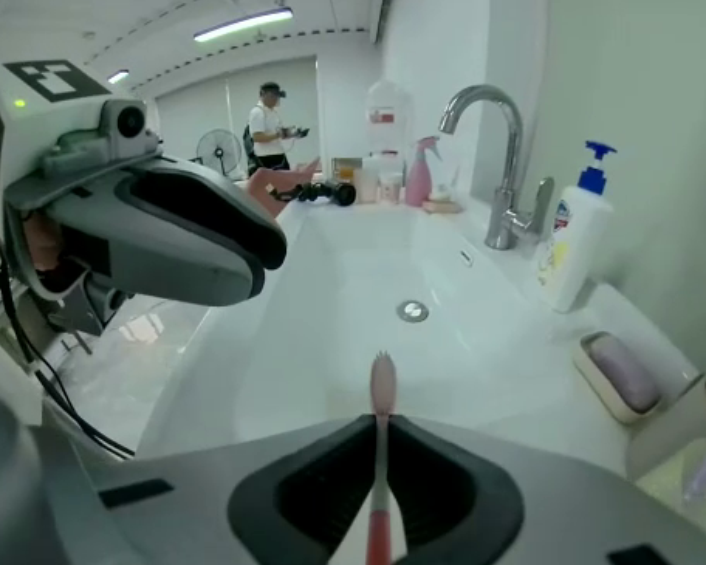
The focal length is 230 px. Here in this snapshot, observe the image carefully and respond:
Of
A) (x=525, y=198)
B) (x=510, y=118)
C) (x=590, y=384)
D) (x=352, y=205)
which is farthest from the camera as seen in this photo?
(x=352, y=205)

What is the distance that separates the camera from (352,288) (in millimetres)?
547

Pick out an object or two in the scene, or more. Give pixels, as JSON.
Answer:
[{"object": "pink toothbrush", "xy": [375, 533]}]

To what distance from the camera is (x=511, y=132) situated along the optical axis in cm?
28.2

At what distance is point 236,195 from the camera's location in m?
0.13

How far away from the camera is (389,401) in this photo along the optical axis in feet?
0.35

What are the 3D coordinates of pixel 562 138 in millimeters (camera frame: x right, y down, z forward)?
(459, -341, 364)

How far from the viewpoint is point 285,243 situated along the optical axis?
0.12 meters

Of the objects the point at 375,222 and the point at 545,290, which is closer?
the point at 545,290

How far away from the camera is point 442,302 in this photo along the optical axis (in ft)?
1.56

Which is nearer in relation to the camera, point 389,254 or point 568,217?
point 568,217

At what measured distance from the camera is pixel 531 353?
208 millimetres

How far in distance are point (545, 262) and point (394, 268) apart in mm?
392

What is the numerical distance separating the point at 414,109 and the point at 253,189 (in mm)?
1003

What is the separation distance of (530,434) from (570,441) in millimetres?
38

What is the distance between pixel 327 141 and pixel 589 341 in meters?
4.55

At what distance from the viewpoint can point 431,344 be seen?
0.40 metres

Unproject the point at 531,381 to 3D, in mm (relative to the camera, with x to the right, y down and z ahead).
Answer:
(178, 99, 183)
